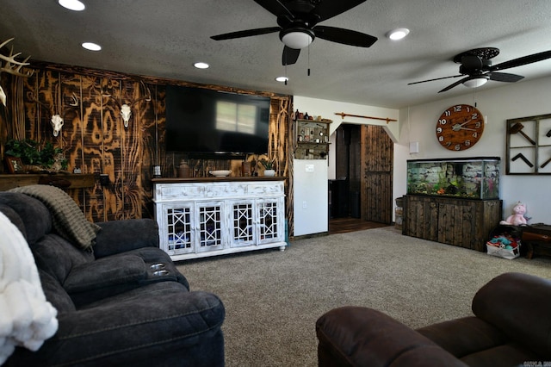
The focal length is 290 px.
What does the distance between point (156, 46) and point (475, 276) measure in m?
4.24

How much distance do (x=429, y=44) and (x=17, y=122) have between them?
4.49 m

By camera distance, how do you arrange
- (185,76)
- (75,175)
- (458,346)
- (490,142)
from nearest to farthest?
(458,346)
(75,175)
(185,76)
(490,142)

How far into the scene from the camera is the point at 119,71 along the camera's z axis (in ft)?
12.0

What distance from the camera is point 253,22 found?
250cm

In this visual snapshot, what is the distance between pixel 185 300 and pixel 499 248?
179 inches

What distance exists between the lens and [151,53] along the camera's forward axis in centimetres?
312

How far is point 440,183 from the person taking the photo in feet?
16.1

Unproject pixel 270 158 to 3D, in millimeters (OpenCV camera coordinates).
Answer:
(-79, -423, 4816)

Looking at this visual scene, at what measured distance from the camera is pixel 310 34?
2.05m

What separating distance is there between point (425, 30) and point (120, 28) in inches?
107

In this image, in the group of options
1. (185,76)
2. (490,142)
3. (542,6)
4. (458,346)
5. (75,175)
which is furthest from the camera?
(490,142)

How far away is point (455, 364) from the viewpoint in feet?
2.24

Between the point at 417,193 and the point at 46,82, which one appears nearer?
the point at 46,82

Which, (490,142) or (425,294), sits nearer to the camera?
(425,294)

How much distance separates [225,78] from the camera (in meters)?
4.06

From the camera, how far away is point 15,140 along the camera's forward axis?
2941mm

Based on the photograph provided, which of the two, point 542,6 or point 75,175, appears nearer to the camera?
point 542,6

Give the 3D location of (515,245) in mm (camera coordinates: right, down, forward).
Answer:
(3295, 846, 3975)

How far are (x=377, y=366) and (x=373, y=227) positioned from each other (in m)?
5.74

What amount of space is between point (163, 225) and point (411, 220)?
4.20 meters

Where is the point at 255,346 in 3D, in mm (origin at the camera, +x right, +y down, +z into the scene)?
(-136, 1100, 1950)

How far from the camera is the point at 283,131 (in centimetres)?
491
